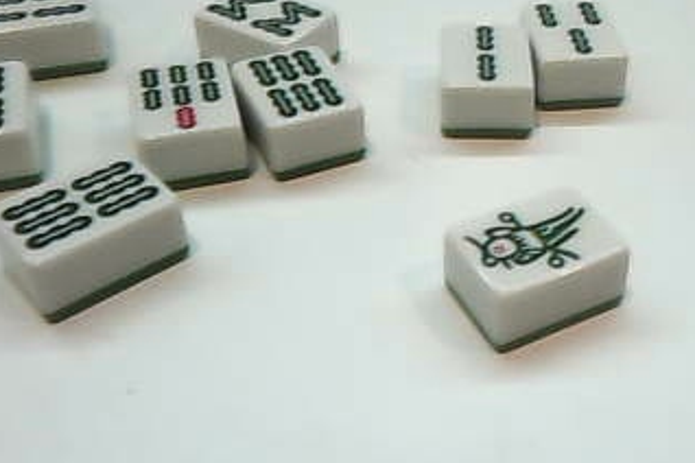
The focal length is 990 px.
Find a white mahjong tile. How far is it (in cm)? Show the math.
Pixel: (536, 265)
Edges: (458, 298), (615, 232)
Size in the image = √((615 − 458)² + (298 − 232)²) = 170 px
Real size ≈ 4.8 cm
Distance = focal length × real size / size in the image = 990 × 4.8 / 170 = 28.0 cm
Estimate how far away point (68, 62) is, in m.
0.368
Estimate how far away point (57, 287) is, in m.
0.269
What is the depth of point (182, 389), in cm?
25.7
